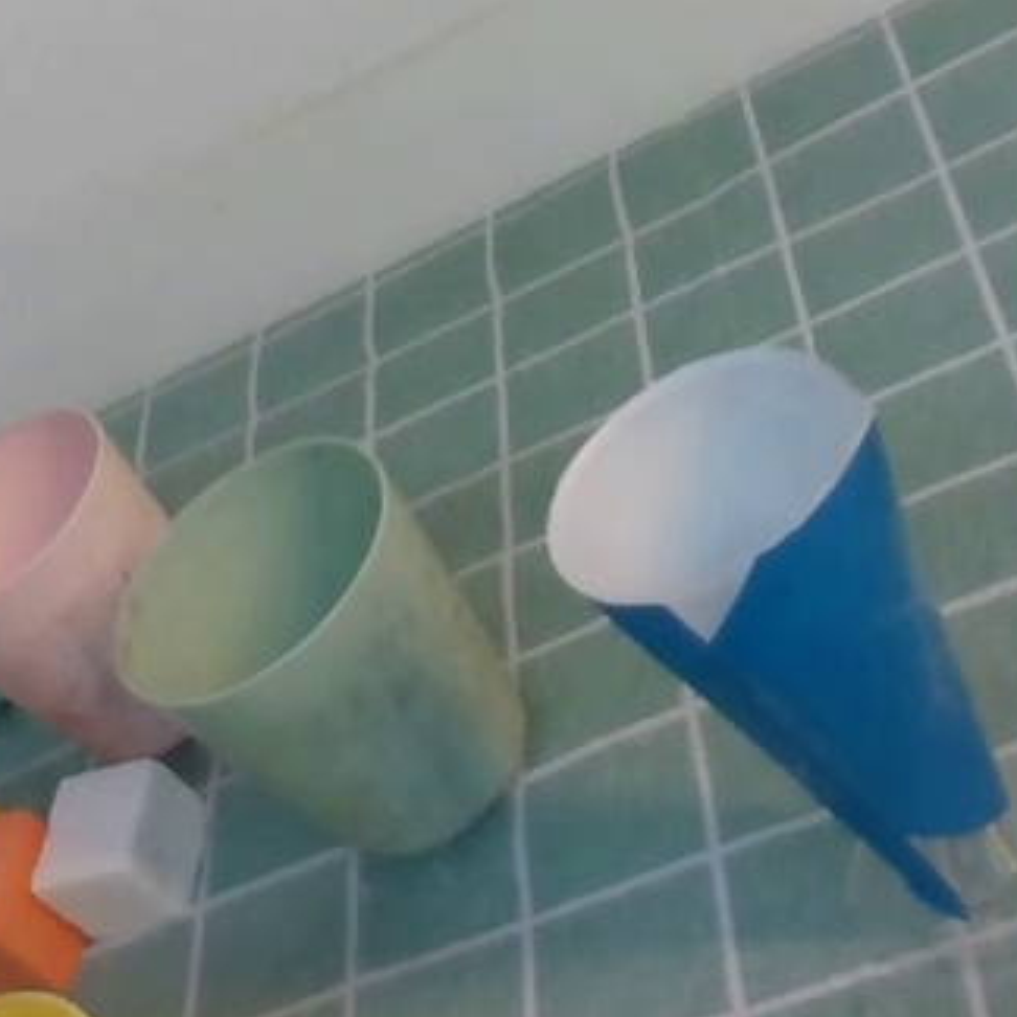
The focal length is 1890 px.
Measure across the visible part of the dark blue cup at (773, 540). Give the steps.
True size ≈ 9.4 cm
Edges: (622, 406), (981, 725)
Size in pixels = sqrt((981 - 622)^2 + (725 - 406)^2) = 480 px
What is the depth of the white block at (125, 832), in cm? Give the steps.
True size ≈ 4.9 cm
Edges: (100, 939), (143, 762)
Size in pixels = sqrt((143 - 100)^2 + (939 - 762)^2) = 182 px
Distance = focal length * true size / size in pixels = 1890 * 4.9 / 182 = 50.9 cm
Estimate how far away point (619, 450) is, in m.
0.35
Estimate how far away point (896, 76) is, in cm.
60.1
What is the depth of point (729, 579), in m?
0.33
